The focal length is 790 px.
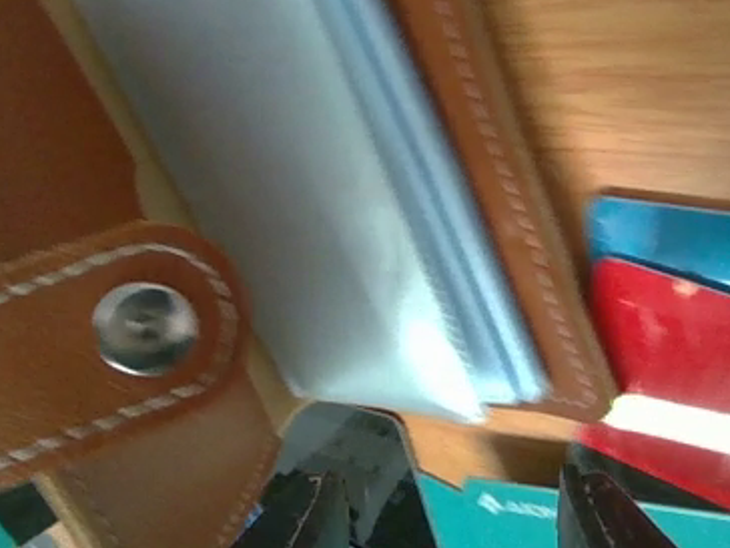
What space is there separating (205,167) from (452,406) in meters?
0.064

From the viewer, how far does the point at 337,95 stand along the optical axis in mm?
122

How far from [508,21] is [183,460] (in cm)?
8.3

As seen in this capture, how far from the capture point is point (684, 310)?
109mm

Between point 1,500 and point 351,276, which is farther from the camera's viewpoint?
point 1,500

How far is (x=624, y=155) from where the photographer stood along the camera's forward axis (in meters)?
0.106

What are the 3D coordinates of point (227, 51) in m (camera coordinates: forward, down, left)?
(0.132, -0.037, 0.023)

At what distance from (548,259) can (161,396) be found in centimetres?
5.9

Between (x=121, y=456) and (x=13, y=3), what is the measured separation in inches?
2.99

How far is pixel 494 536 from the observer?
15.7 cm

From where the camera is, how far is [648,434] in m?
0.124

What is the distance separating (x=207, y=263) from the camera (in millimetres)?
86

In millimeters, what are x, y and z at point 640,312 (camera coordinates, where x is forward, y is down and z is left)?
(114, 6, -41)

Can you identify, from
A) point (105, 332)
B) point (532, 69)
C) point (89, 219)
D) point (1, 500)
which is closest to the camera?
point (105, 332)

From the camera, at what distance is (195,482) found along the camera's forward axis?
0.129m

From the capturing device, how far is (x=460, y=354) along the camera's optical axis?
13.2 cm

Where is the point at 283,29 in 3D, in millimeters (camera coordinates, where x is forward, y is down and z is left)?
(122, -38, 12)

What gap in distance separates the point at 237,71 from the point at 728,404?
94 mm

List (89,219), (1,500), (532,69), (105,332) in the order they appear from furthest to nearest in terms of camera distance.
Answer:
(1,500)
(89,219)
(532,69)
(105,332)

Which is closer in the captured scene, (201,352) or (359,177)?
(201,352)

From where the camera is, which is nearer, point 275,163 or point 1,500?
point 275,163

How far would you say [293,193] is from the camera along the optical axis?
13.9 cm
